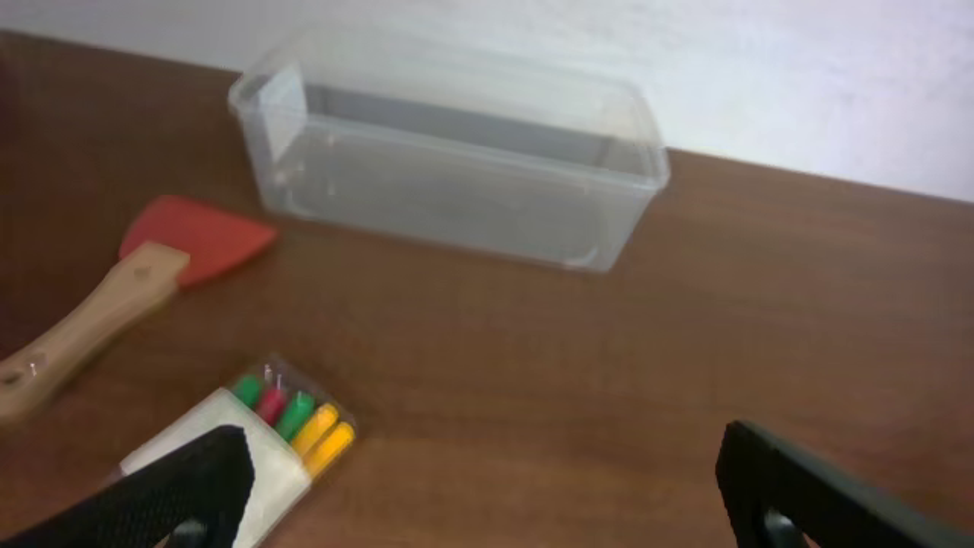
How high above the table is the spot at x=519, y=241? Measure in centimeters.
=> 1.9 centimetres
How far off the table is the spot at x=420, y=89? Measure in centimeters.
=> 1.6 centimetres
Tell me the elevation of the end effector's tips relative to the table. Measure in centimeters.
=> 17.8 centimetres
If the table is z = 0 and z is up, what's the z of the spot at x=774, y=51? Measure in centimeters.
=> 13.1 centimetres
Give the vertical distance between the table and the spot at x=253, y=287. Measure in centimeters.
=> 0.0 centimetres
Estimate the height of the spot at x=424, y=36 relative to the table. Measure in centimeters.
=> 7.6 centimetres
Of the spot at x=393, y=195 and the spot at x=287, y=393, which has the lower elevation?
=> The spot at x=287, y=393
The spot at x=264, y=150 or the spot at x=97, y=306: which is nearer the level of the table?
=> The spot at x=97, y=306
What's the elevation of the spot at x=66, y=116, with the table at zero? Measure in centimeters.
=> 0.0 centimetres
